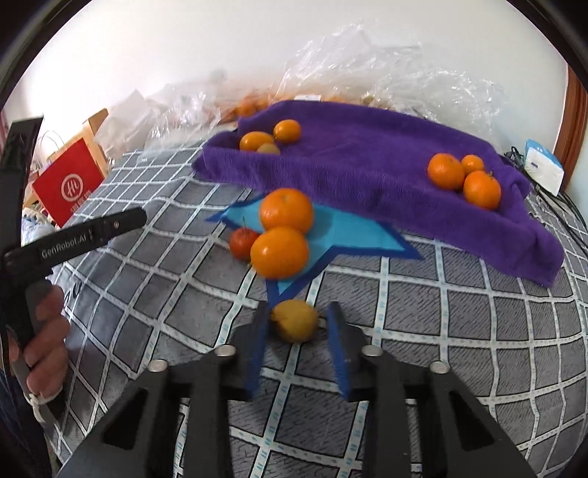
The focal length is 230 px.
From the lens, the spot at 387,279 is about 13.6 cm away.
The spot at 294,164 and the spot at 387,279 sit about 11.1 cm from each other.
The depth of the spot at 380,297 is 12.8 cm.
